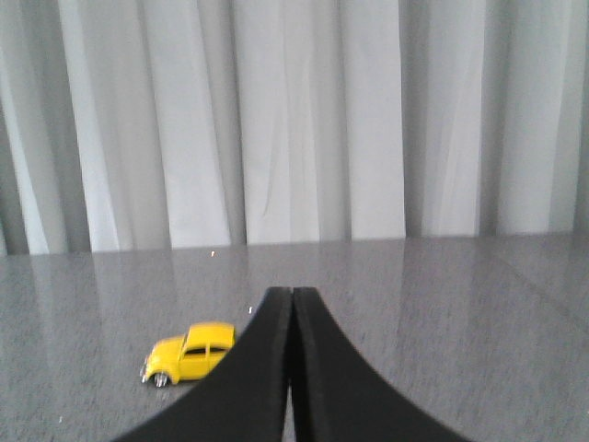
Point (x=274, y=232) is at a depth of 31 inches.
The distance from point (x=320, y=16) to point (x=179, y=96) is 10 inches.
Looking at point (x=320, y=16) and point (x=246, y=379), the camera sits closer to point (x=246, y=379).
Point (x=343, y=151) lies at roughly 30 inches from the camera.
